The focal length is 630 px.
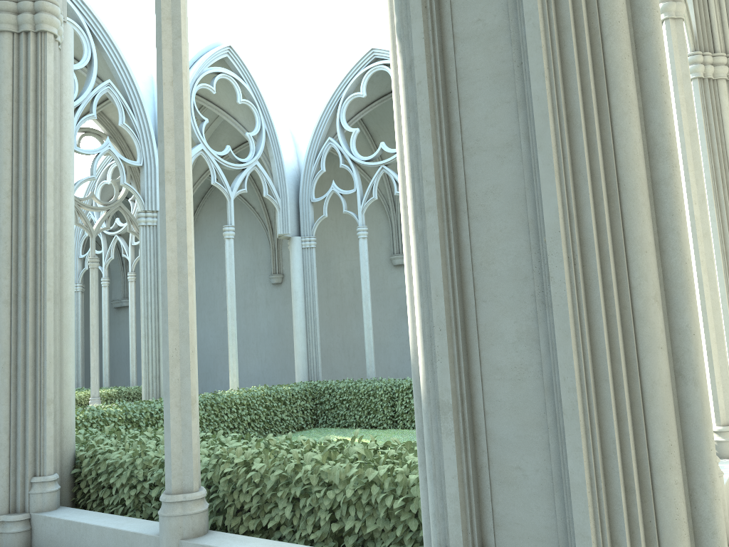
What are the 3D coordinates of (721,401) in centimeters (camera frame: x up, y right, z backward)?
(-90, 250, -442)

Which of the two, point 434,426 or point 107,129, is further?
point 107,129

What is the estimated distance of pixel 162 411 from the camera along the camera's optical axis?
942cm

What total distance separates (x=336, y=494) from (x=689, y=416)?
1834 mm

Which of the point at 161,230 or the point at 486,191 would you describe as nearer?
the point at 486,191

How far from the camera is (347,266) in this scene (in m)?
18.6

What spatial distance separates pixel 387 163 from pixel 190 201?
383 inches

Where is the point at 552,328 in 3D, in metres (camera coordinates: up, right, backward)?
(-0.17, 0.57, -1.92)

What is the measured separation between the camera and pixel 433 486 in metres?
2.18

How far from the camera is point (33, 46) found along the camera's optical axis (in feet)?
14.5

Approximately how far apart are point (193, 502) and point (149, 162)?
868 centimetres

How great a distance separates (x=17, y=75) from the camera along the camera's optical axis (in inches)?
173

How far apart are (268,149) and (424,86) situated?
38.6ft

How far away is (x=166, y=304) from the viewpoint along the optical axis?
11.0 ft

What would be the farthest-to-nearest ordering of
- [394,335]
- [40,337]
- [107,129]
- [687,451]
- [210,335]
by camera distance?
[210,335]
[394,335]
[107,129]
[40,337]
[687,451]

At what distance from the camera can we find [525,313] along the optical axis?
2035 millimetres

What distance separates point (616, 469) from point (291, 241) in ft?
40.5

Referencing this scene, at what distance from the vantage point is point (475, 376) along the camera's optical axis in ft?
6.94

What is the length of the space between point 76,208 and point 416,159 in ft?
47.0

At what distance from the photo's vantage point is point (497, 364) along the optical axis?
208 centimetres

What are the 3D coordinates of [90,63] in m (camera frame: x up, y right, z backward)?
(3.42, -4.46, -10.25)

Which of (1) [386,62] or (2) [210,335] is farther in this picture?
(2) [210,335]

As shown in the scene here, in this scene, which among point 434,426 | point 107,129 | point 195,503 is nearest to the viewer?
point 434,426
